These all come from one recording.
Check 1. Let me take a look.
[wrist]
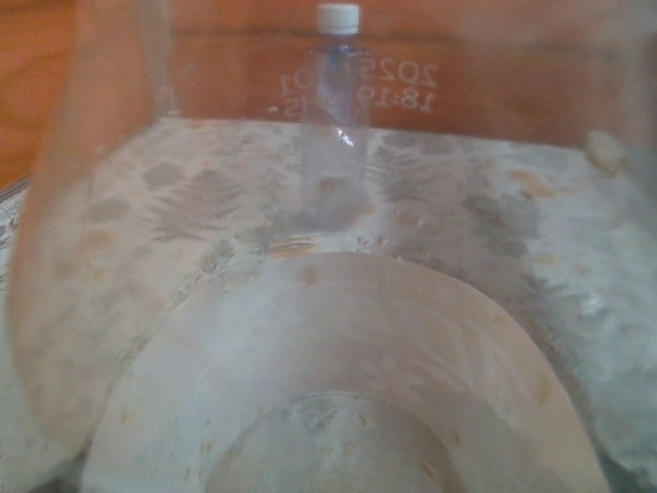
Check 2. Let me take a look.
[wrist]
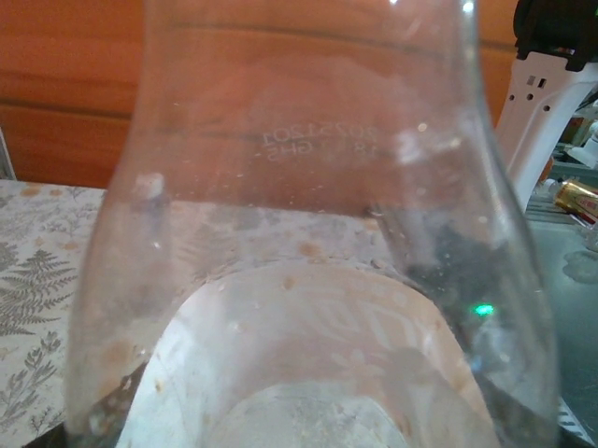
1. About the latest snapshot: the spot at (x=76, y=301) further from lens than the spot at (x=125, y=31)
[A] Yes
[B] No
B
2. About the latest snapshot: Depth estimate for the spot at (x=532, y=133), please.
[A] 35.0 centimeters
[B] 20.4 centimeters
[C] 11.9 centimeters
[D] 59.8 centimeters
A
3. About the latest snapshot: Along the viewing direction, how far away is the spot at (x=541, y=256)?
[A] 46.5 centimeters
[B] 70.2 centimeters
B
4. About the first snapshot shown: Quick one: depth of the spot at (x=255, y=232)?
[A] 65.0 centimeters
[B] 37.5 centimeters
B
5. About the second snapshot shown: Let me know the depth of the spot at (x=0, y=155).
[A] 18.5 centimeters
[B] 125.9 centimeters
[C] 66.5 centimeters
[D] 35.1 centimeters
C
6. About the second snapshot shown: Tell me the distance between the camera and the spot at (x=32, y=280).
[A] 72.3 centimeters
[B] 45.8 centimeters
B
